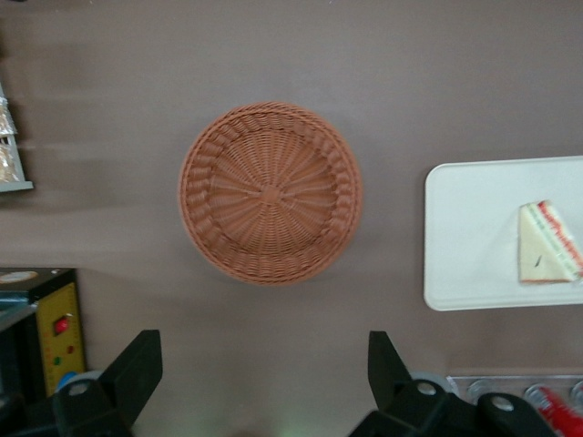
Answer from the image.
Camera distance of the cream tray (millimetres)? 627 mm
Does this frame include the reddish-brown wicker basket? yes
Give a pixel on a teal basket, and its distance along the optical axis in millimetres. teal basket not found
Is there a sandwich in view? yes
